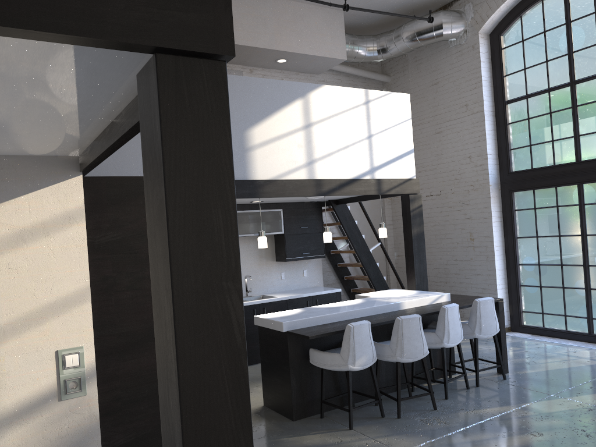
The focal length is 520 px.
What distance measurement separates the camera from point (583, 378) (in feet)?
18.4

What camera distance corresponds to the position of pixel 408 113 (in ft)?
21.9

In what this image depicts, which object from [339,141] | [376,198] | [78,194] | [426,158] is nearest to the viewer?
[78,194]

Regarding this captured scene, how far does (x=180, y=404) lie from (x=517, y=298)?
7.94 m

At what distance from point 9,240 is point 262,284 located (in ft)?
18.6

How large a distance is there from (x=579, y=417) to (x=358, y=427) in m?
1.94

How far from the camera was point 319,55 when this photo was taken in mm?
8288

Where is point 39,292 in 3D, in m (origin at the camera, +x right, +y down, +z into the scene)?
(-1.30, 0.31, 2.59)

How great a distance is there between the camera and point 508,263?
321 inches

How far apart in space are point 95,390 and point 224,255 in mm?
1977

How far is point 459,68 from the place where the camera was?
8440mm

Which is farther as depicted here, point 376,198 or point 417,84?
point 417,84

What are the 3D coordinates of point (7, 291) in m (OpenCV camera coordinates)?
(-1.42, 0.29, 2.52)

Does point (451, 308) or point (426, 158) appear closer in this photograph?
point (451, 308)

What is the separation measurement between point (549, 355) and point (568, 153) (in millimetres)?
2848

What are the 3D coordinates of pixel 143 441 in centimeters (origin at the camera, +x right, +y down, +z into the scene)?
(-87, 118, 290)

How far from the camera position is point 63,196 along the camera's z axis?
2.66 m

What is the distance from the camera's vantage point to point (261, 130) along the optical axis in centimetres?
554

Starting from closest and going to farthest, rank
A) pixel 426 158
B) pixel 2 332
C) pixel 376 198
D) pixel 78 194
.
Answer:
pixel 2 332 → pixel 78 194 → pixel 376 198 → pixel 426 158

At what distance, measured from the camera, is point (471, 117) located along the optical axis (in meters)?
8.30

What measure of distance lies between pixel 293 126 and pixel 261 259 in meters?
2.89

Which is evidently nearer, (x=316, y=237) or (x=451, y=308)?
(x=451, y=308)

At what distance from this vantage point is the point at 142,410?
290 centimetres
